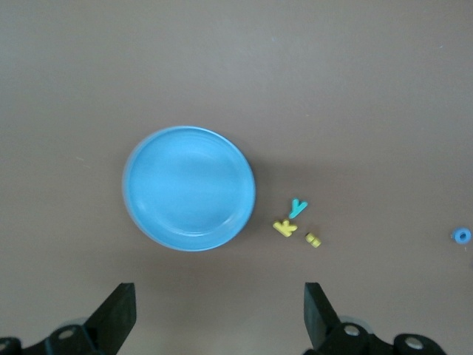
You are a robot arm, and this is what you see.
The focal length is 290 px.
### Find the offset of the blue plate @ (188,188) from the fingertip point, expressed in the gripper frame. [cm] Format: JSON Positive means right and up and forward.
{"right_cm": -7, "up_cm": 2, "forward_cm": 29}

